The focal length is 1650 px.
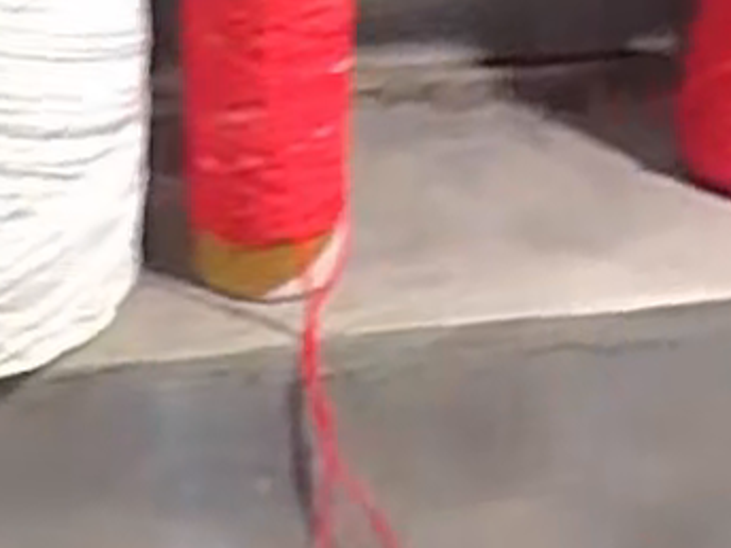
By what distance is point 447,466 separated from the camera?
0.86m

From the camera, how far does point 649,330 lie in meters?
0.84

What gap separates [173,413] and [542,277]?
19.7 centimetres

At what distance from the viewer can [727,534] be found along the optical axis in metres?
0.93

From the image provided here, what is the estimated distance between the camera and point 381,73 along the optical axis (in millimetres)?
1010

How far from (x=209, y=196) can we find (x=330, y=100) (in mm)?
74

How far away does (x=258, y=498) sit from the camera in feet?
2.79

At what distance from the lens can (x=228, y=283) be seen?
2.695 ft

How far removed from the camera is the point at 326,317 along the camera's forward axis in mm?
804

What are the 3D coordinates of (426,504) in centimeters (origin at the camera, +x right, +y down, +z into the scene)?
(3.0, 11.9, 87.4)

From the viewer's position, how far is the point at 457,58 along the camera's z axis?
40.49 inches

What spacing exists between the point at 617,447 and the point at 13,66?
387mm

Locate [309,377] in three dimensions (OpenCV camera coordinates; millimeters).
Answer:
(-28, 49, 803)

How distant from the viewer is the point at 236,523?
856 millimetres

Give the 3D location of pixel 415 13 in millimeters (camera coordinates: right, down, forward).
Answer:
(29, -156, 996)
